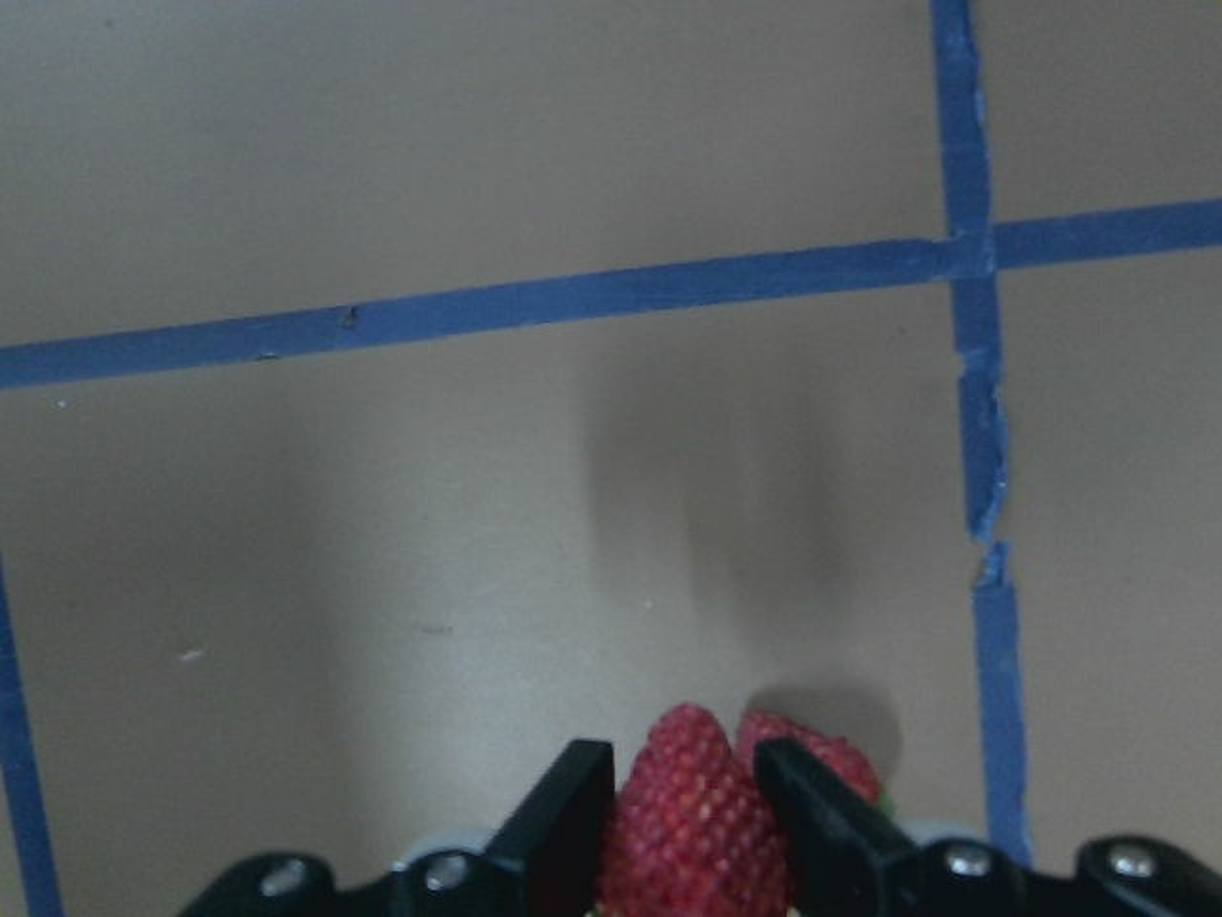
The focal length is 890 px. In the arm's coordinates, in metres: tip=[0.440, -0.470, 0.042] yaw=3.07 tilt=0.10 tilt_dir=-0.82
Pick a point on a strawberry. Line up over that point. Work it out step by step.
Strawberry: pixel (694, 845)
Spot straight below the gripper: (681, 780)
Offset right in the image: about 0.003 m
Offset up in the image: about 0.001 m
Image right, in the arm's axes = (cos(yaw), sin(yaw)) = (cos(3.07), sin(3.07)) = (-0.997, 0.072)
Image up, in the arm's axes = (-sin(yaw), cos(yaw)) = (-0.072, -0.997)
Move = offset right * image right + offset up * image up = 0.003 * (-0.997, 0.072) + 0.001 * (-0.072, -0.997) = (-0.003, -0.001) m
New position = tip + move = (0.440, -0.470) + (-0.003, -0.001) = (0.437, -0.471) m
Length of the move = sqrt((-0.003)^2 + (-0.001)^2) = 0.003 m
Lined up before moving (within 0.02 m)? 0.003 < 0.02, so yes
